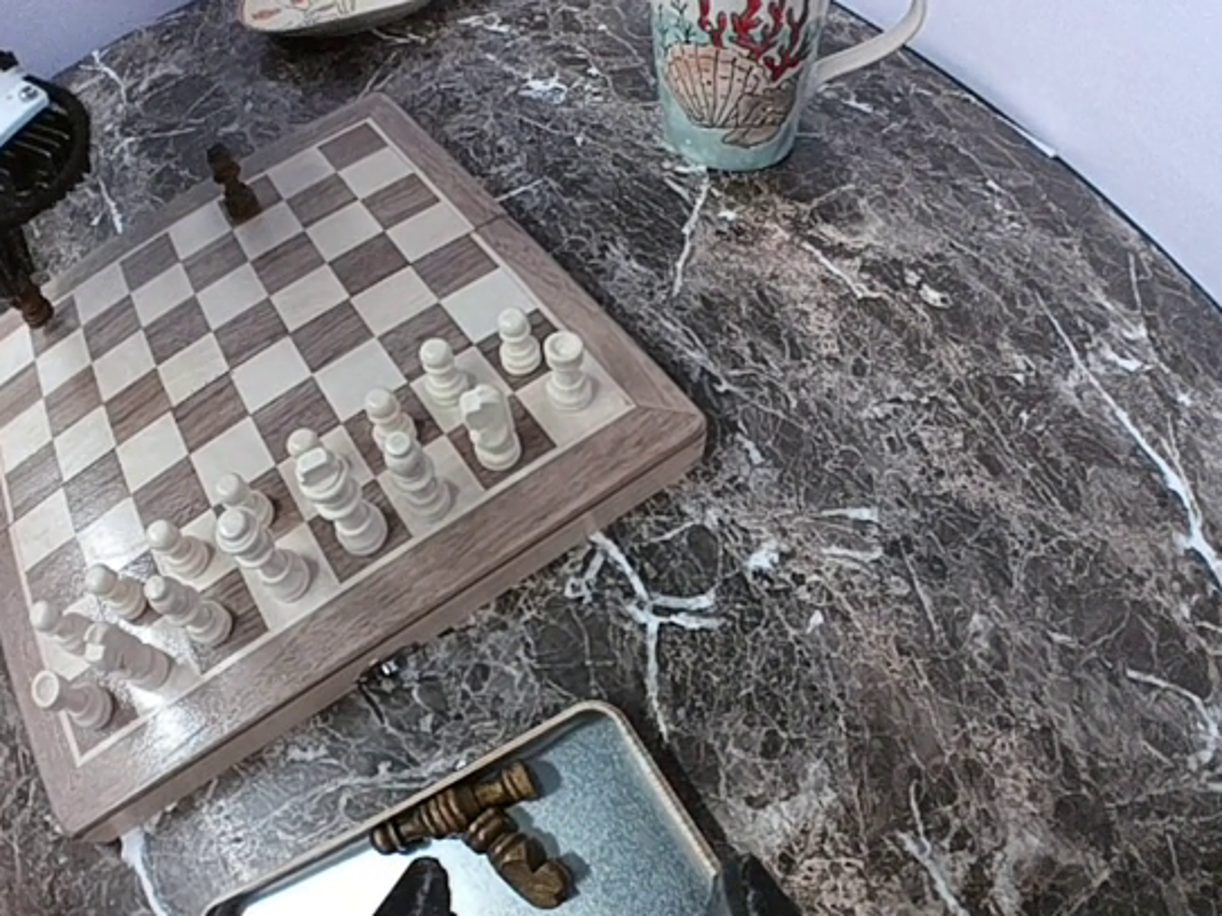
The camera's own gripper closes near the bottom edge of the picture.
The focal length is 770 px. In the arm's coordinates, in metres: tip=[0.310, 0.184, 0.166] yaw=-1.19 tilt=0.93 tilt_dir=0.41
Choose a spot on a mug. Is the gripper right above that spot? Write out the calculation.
Mug: at (739, 28)
Spot straight below the gripper: (602, 883)
Offset right in the image ≈ 0.067 m
Offset up in the image ≈ 0.326 m
Image right, in the arm's axes = (cos(yaw), sin(yaw)) = (cos(-1.19), sin(-1.19)) = (0.372, -0.928)
Image up, in the arm's axes = (-sin(yaw), cos(yaw)) = (0.928, 0.372)
Move = offset right · image right + offset up · image up = 0.067 · (0.372, -0.928) + 0.326 · (0.928, 0.372) = (0.327, 0.059) m
Target = tip + move = (0.310, 0.184) + (0.327, 0.059) = (0.637, 0.243) m
Distance to move = √(0.327² + 0.059²) = 0.332 m
Lined up (within 0.02 m)? 0.332 ≥ 0.02, so no
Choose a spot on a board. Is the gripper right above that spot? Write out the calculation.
Board: at (208, 336)
Spot straight below the gripper: (602, 883)
Offset right in the image ≈ -0.175 m
Offset up in the image ≈ 0.214 m
Image right, in the arm's axes = (cos(yaw), sin(yaw)) = (cos(-1.19), sin(-1.19)) = (0.372, -0.928)
Image up, in the arm's axes = (-sin(yaw), cos(yaw)) = (0.928, 0.372)
Move = offset right · image right + offset up · image up = -0.175 · (0.372, -0.928) + 0.214 · (0.928, 0.372) = (0.133, 0.242) m
Target = tip + move = (0.310, 0.184) + (0.133, 0.242) = (0.443, 0.426) m
Distance to move = √(0.133² + 0.242²) = 0.276 m
Lined up (within 0.02 m)? 0.276 ≥ 0.02, so no
